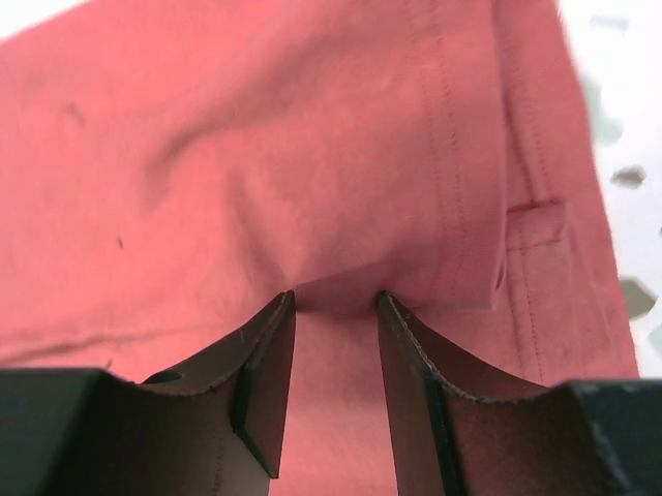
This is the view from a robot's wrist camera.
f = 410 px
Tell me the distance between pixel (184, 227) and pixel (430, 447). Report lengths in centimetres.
Approx. 12.9cm.

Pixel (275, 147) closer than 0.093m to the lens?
No.

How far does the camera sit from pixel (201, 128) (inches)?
Approx. 5.8in.

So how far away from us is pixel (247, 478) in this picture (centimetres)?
Approx. 7.9cm.

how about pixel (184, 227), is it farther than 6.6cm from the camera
Yes.

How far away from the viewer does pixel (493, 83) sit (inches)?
Approx. 4.8in.

